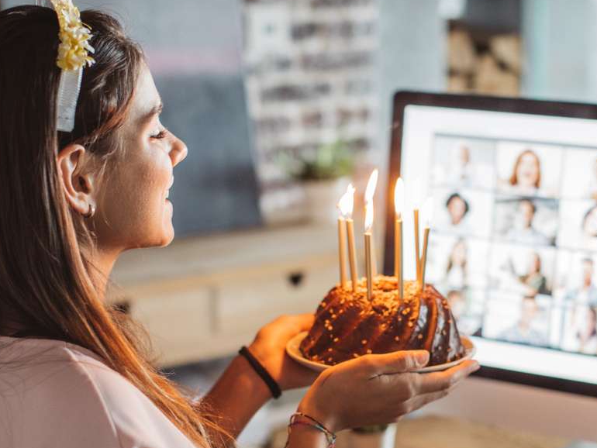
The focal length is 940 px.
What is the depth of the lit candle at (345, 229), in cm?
109.6
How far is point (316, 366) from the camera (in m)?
1.095
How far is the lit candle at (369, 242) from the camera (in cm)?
106.7
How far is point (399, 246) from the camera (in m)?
1.055
